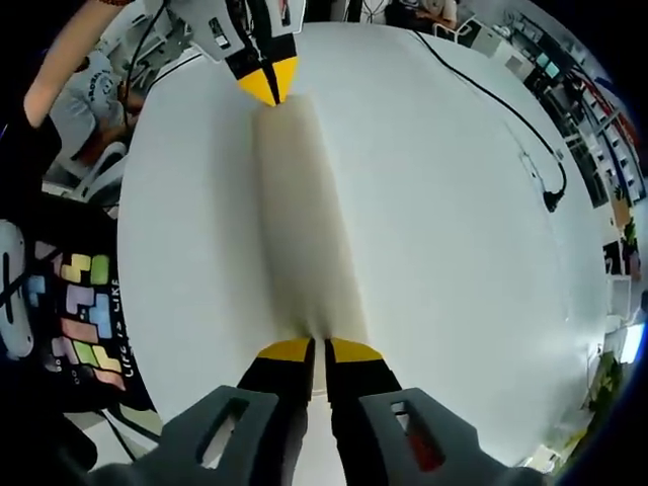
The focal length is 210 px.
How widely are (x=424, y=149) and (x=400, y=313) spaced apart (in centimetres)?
16.7

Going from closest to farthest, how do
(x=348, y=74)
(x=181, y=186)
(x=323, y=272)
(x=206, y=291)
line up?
1. (x=323, y=272)
2. (x=206, y=291)
3. (x=181, y=186)
4. (x=348, y=74)

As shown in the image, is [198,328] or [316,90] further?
[316,90]

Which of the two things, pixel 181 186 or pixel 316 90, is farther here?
pixel 316 90

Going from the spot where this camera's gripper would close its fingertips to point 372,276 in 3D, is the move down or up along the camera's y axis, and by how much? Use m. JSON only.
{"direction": "up", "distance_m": 0.029}

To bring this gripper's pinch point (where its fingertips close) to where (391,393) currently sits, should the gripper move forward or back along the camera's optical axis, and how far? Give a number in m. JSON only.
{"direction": "back", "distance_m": 0.073}

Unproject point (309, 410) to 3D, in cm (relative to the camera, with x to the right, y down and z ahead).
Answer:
(-1.0, 13.3, 13.0)

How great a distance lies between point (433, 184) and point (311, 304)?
6.26 inches

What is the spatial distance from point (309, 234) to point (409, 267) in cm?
8.7

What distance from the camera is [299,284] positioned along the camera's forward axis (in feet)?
0.420

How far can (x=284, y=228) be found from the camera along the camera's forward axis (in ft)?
0.452

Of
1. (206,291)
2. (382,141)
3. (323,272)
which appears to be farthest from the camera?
(382,141)

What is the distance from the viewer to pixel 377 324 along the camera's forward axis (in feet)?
0.492

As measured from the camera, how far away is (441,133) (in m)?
0.202

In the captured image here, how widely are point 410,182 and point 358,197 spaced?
0.180 feet

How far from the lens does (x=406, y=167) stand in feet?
0.605

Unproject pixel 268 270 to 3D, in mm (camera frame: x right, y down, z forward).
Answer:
(-36, 20, 142)

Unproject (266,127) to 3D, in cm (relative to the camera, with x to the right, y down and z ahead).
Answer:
(-4.6, -9.7, 15.7)

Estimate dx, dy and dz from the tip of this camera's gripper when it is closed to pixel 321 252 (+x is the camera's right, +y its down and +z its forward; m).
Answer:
(-0.011, -0.049, 0.004)

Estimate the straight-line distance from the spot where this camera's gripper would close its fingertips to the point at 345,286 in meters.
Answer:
0.028

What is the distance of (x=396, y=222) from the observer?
0.558 ft

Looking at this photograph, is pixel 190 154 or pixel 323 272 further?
pixel 190 154

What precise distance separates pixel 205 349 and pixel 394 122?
288 millimetres

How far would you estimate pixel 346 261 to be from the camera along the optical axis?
13.7 centimetres

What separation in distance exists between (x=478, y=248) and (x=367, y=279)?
12.2 cm

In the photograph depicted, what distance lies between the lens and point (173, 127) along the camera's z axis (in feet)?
0.624

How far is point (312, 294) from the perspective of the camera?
0.126 metres
